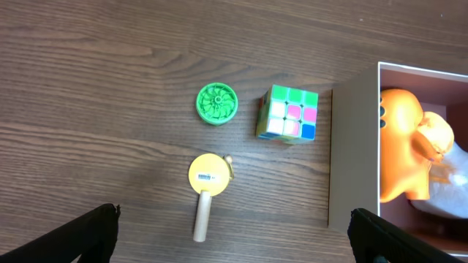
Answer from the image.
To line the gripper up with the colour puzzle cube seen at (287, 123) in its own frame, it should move 5.8 cm right and 3.5 cm down.
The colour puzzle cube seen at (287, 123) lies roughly 18.4 cm from the fingertips.
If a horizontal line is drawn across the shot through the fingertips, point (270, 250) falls below it.
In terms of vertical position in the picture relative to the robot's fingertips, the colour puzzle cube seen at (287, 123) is further up.
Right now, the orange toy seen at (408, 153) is 26.8 cm from the gripper tips.
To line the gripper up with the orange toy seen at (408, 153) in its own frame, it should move 20.1 cm right and 6.9 cm down.
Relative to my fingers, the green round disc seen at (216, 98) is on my left.
